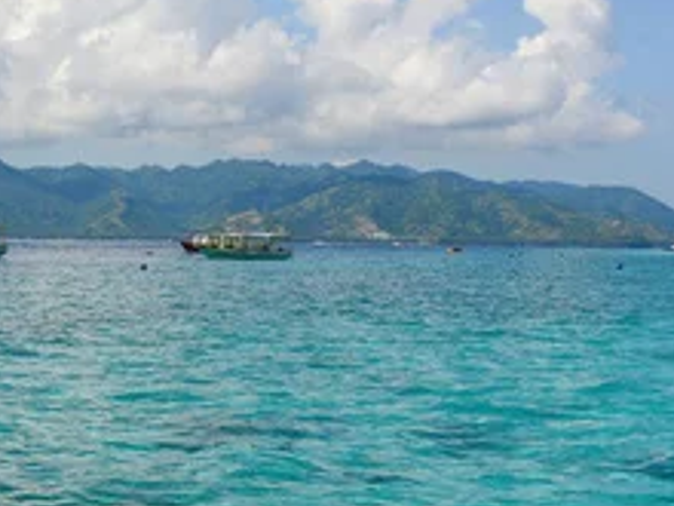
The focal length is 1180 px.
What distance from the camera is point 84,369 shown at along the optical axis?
39.4m

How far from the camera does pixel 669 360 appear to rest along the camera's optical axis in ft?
158

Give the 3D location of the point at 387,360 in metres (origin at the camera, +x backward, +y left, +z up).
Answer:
(-45.16, -1.82, -4.07)

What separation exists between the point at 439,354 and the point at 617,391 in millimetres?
11481

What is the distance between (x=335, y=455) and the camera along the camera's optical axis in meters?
24.3

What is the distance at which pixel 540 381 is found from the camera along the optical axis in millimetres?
39435

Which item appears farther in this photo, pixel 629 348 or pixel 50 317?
pixel 50 317

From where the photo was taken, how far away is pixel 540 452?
25781mm

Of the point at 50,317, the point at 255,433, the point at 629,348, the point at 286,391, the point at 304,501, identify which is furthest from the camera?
the point at 50,317

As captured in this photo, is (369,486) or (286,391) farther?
(286,391)

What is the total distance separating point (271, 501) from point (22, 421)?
33.0ft

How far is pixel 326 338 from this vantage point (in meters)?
54.4

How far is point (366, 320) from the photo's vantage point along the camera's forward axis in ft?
223

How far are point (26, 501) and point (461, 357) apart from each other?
2998 cm

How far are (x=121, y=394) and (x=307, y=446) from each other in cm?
943

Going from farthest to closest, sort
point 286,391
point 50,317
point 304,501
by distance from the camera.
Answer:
1. point 50,317
2. point 286,391
3. point 304,501

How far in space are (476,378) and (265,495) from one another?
2050cm

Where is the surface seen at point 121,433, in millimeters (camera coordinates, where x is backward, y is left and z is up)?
(-26015, 4835, -4061)

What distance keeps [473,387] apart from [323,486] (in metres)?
16.5

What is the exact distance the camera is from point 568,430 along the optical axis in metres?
29.1

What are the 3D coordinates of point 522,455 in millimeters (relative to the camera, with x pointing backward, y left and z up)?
(-25307, -3788, -4228)

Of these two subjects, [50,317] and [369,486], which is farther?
[50,317]

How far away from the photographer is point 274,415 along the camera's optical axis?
29.8 meters
